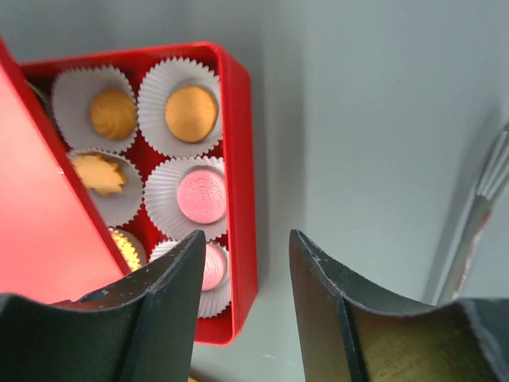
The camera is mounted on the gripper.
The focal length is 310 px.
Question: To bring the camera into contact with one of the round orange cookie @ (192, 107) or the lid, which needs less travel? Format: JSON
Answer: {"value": "the lid"}

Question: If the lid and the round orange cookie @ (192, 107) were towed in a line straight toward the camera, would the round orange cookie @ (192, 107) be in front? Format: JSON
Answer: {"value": "no"}

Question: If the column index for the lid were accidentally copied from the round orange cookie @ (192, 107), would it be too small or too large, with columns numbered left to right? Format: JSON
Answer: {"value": "too large"}

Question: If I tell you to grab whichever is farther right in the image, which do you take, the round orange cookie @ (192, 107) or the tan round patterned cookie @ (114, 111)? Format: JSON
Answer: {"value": "the round orange cookie"}

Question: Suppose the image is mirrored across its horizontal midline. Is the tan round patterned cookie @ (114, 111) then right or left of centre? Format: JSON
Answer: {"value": "left"}

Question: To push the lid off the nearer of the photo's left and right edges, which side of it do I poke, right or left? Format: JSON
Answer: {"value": "right"}

